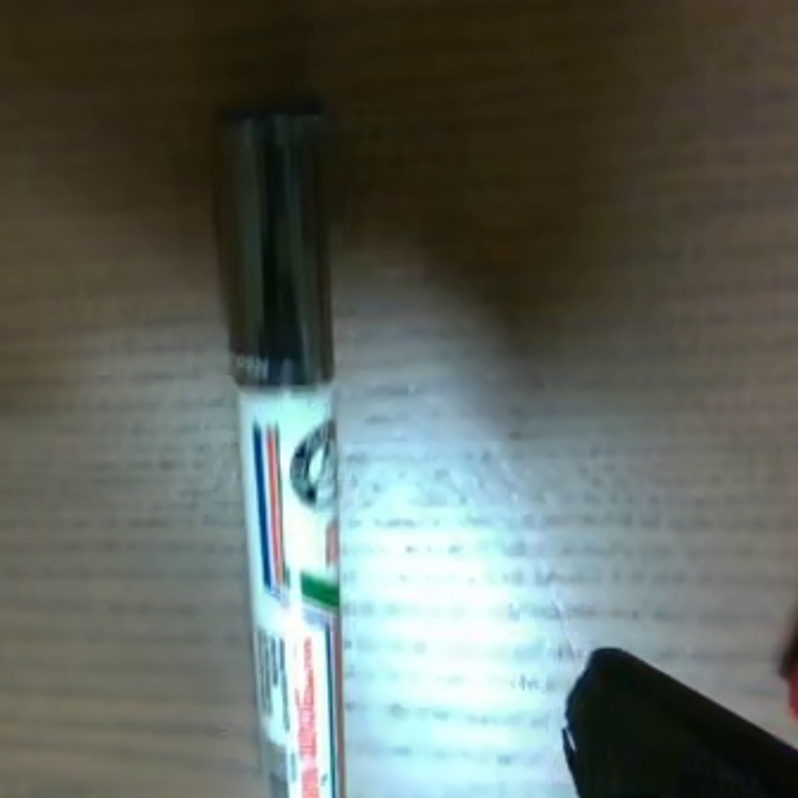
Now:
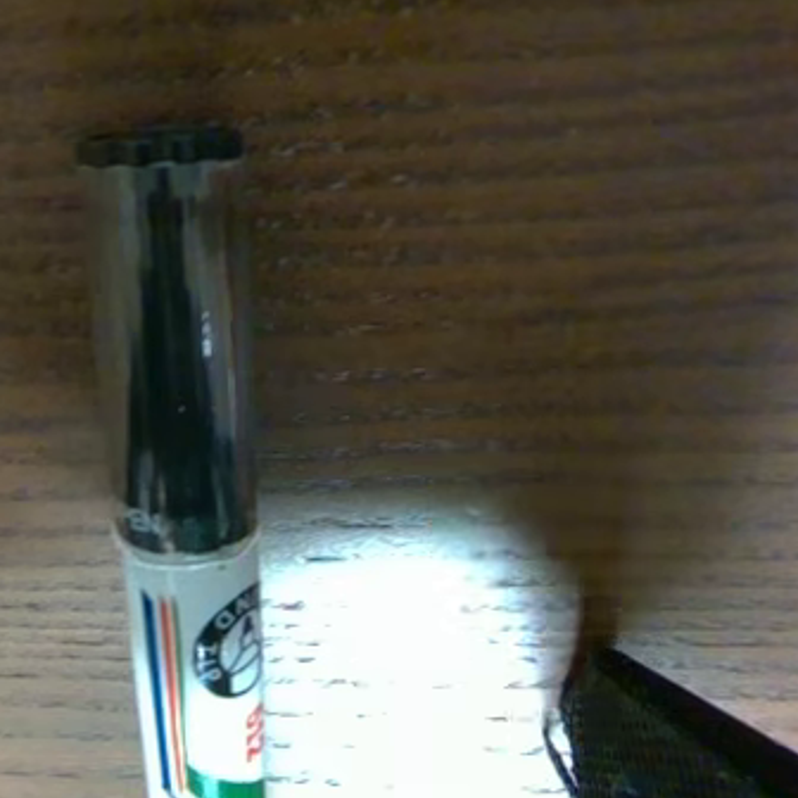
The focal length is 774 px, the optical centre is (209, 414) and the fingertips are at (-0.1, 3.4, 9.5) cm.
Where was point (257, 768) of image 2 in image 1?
[333, 570]
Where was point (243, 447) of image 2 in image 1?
[325, 309]
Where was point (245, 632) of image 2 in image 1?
[326, 454]
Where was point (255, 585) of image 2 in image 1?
[333, 419]
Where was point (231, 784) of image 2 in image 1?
[312, 581]
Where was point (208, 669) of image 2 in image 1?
[300, 481]
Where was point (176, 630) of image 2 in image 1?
[277, 450]
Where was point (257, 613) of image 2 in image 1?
[332, 441]
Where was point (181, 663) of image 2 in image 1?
[280, 478]
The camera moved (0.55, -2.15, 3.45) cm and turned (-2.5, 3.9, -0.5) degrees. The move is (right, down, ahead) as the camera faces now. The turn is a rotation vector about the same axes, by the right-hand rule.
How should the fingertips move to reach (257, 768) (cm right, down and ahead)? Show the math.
In image 1: (333, 570)
Lens distortion: small
Without the rotation = (333, 570) rotated by (2.5, -3.9, 0.5) degrees = (278, 535)
Shift in y = 535 - 768 = -233 px
Pixels from centre = 535 - 414 = 121 px
Depth = (focal length · move down - pixels from centre · move ahead) / shift = (774 · (-2.15) - 121 · 3.45) / (-233) = (-1664.1 - 417.45) / (-233) = -2081.55 / (-233) = 8.9 cm
Right of the camera = (x - centre x) · depth / focal length = (257 - 209) · 8.9 / 774 = 0.6 cm
Down from the camera = (y - centre y) · depth / focal length = (768 - 414) · 8.9 / 774 = 4.1 cm
Offset = (right, down, depth) - fingertips = (0.6, 4.1, 8.9) - (-0.1, 3.4, 9.5) = (0.7, 0.7, -0.6) cm
Between the fingers? yes
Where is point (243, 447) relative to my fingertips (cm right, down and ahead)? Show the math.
In image 1: (325, 309)
Lens distortion: small
Without the rotation = (325, 309) rotated by (2.5, -3.9, 0.5) degrees = (273, 276)
Shift in y = 276 - 447 = -171 px
Pixels from centre = 276 - 414 = -138 px
Depth = (focal length · move down - pixels from centre · move ahead) / shift = (774 · (-2.15) - (-138) · 3.45) / (-171) = (-1664.1 - (-476.1)) / (-171) = -1188 / (-171) = 6.9 cm
Right of the camera = (x - centre x) · depth / focal length = (243 - 209) · 6.9 / 774 = 0.3 cm
Down from the camera = (y - centre y) · depth / focal length = (447 - 414) · 6.9 / 774 = 0.3 cm
Offset = (right, down, depth) - fingertips = (0.3, 0.3, 6.9) - (-0.1, 3.4, 9.5) = (0.4, -3.1, -2.6) cm
Between the fingers? no
